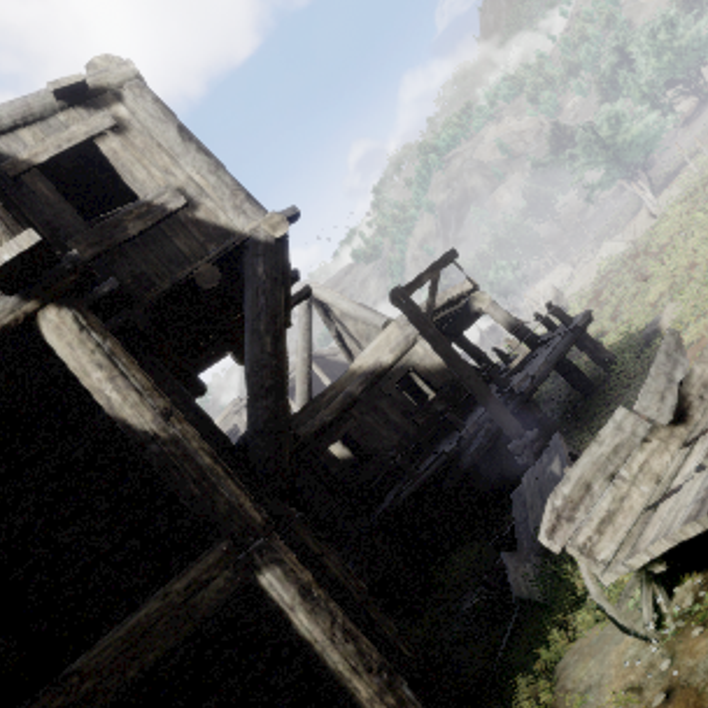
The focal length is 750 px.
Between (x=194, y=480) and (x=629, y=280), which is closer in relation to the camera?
(x=194, y=480)

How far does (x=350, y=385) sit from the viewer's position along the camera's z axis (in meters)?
19.5

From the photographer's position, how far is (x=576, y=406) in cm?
2006

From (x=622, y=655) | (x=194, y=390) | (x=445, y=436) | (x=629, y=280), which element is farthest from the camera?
(x=629, y=280)

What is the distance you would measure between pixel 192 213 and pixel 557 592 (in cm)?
618

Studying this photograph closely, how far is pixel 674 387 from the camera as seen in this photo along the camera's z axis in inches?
253

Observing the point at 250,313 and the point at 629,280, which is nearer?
the point at 250,313

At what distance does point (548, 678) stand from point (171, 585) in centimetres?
344

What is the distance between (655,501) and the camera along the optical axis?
5.46 metres

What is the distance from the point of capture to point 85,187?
1104 centimetres

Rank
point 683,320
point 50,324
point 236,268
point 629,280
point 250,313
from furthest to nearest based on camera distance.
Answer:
1. point 629,280
2. point 683,320
3. point 236,268
4. point 250,313
5. point 50,324

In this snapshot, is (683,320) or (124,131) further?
(683,320)

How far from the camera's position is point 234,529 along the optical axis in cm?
608

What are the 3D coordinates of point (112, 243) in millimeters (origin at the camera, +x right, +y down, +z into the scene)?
(-2727, -1287, 8871)

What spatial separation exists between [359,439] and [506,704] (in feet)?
41.3

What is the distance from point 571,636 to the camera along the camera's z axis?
22.8ft

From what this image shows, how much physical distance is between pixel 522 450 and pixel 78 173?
8375mm

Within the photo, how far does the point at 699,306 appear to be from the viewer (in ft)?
50.6

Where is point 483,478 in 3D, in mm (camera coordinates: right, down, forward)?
(3379, 3181, 19049)

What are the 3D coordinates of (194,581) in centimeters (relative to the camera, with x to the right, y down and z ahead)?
(-118, 172, 596)

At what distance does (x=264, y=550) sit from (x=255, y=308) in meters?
3.52

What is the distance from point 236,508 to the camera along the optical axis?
6137mm

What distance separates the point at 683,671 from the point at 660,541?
1005mm
